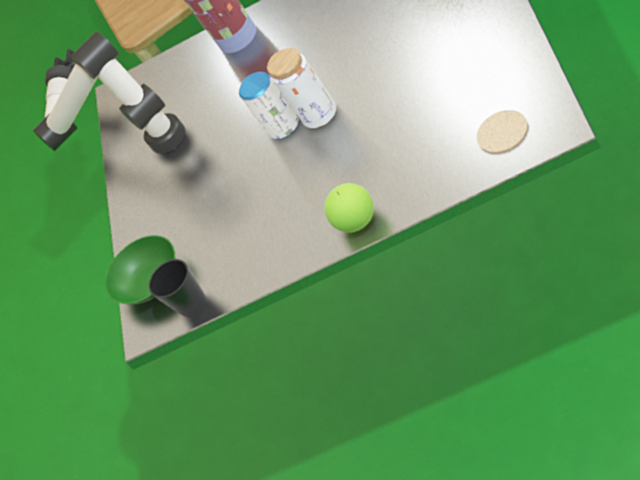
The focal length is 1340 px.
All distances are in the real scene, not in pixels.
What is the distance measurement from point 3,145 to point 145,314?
187.0 cm

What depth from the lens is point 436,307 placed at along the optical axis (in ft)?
9.787

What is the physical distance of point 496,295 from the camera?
2928 mm

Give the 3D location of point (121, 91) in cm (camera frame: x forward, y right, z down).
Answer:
(252.3, -37.4, -28.0)

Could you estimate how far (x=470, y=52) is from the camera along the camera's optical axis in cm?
240.0

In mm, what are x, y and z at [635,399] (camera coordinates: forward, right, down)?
(2632, 620, 314)

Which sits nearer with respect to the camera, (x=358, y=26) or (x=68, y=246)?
(x=358, y=26)

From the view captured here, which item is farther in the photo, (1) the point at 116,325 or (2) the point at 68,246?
(2) the point at 68,246

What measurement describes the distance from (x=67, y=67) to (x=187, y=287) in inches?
27.56

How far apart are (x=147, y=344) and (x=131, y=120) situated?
1.561 feet

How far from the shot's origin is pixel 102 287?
351.6cm

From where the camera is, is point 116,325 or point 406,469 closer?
point 406,469

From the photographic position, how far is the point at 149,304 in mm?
2397

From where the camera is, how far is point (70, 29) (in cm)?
429.0

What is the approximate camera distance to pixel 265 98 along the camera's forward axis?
241.3 centimetres

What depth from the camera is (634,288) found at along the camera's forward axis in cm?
278.0

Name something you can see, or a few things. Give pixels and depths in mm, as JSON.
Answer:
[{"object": "jar", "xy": [301, 87], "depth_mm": 2382}, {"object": "can", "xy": [268, 105], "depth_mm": 2425}]

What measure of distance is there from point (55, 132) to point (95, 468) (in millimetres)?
902
